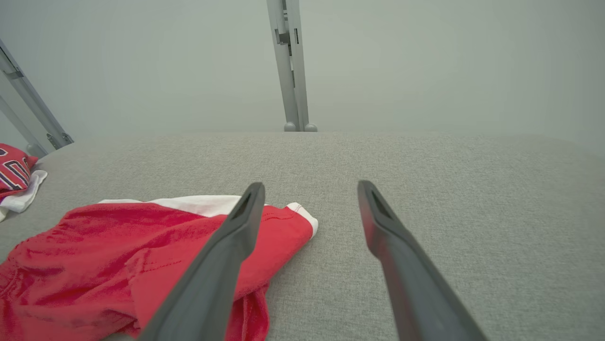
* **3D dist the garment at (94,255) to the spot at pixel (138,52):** 747mm.
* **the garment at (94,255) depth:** 191mm.
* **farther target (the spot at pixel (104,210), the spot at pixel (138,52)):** The spot at pixel (138,52).
